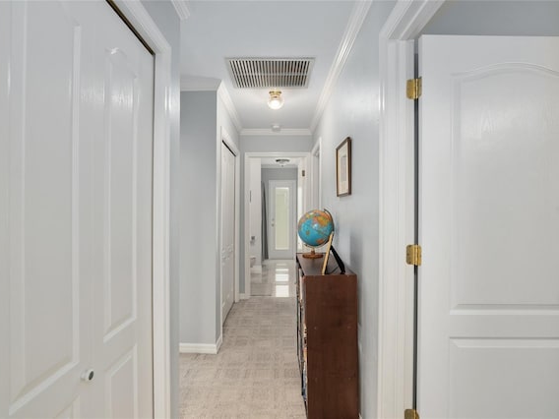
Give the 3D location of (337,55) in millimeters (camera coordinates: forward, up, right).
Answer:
(2518, 1148, 428)

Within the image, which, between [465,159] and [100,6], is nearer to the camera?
[100,6]

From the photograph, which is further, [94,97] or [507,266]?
[507,266]

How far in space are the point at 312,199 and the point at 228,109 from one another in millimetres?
1760

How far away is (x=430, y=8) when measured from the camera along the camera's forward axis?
123cm

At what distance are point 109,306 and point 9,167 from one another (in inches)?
24.4

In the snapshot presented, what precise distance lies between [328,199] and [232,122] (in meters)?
1.61

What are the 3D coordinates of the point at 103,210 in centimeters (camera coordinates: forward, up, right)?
(113, -1, -59)

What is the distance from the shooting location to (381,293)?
154 cm

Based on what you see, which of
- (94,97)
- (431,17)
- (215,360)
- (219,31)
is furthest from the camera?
(215,360)

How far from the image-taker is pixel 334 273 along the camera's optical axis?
200 cm

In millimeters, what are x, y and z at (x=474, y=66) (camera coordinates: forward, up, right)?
(1392, 588, 802)

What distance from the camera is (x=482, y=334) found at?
1407 mm

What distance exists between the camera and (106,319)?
1.16 m

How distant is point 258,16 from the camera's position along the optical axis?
2007 millimetres

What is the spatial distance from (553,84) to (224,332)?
11.1 ft

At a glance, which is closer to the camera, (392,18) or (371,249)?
(392,18)

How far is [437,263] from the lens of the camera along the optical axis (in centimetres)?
141

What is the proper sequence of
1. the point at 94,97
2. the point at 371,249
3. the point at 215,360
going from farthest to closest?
the point at 215,360 → the point at 371,249 → the point at 94,97

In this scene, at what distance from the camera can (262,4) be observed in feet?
6.21

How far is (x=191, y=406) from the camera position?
2254 mm

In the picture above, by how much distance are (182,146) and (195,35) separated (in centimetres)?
112

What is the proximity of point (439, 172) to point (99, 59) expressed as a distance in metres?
1.32
